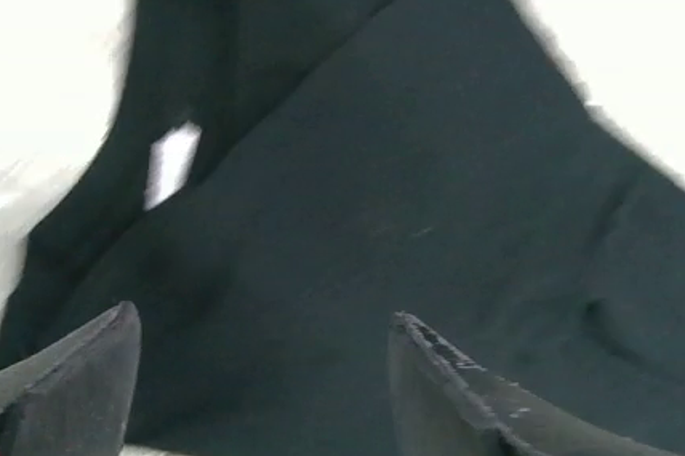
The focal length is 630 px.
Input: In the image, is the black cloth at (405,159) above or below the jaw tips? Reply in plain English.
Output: The black cloth at (405,159) appears above the jaw tips in the image.
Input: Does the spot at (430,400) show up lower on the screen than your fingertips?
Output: Yes.
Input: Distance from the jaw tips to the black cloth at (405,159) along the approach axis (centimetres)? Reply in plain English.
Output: Roughly 16.0 centimetres ahead of the tips.
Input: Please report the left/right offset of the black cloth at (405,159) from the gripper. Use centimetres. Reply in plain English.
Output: 6.4 centimetres to the right, roughly.
